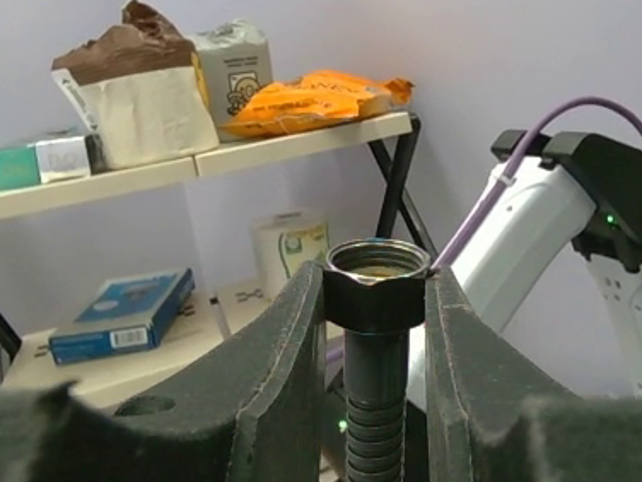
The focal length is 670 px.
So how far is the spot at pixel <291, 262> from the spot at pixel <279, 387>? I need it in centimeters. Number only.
74.0
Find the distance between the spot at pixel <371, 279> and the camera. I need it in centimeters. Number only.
13.6
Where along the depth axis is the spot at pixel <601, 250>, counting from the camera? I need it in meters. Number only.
0.474
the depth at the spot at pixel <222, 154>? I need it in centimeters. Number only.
67.3
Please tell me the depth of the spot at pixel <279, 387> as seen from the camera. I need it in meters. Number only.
0.087
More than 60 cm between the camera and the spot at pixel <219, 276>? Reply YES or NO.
YES
